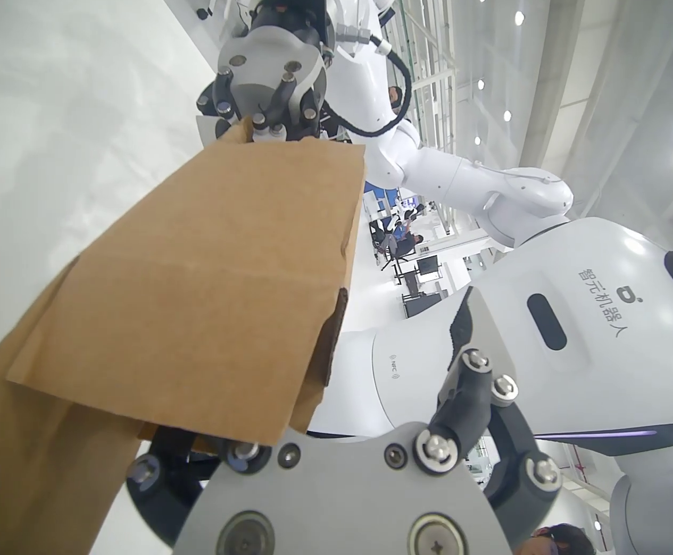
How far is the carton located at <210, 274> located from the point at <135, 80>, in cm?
40.8
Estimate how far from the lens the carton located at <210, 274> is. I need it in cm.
6.1
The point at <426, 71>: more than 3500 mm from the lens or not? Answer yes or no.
Yes.
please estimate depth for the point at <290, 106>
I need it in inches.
6.3
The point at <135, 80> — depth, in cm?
30.0
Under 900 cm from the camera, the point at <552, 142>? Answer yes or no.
Yes.
